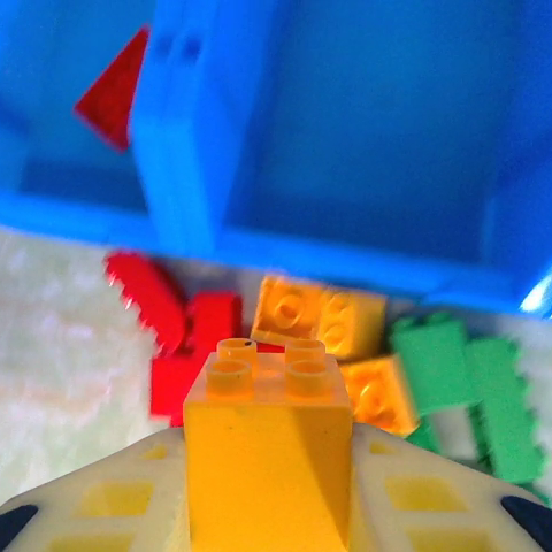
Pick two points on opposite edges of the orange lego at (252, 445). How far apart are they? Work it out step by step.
Actual span: about 2.9 cm
Endpoints: (188, 445), (350, 445)
Span in the image = 350 - 188 = 162 px
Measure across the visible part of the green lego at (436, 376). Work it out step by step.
Actual span: about 4.1 cm
Endpoints: (424, 320), (443, 408)
Span in the image = sqrt((443 - 424)^2 + (408 - 320)^2) = 90 px
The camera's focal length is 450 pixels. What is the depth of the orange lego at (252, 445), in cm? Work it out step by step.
Distance from the camera = focal length * actual span / span in the image = 450 * 2.9 / 162 = 8.1 cm
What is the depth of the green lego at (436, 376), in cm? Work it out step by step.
Distance from the camera = focal length * actual span / span in the image = 450 * 4.1 / 90 = 20.5 cm
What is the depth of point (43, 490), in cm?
6.8
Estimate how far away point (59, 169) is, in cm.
28.1
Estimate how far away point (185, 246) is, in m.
0.20
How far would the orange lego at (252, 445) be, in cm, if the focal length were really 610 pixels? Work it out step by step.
Distance from the camera = focal length * actual span / span in the image = 610 * 2.9 / 162 = 10.9 cm
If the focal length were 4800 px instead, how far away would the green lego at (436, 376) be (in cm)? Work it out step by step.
Distance from the camera = focal length * actual span / span in the image = 4800 * 4.1 / 90 = 218.7 cm
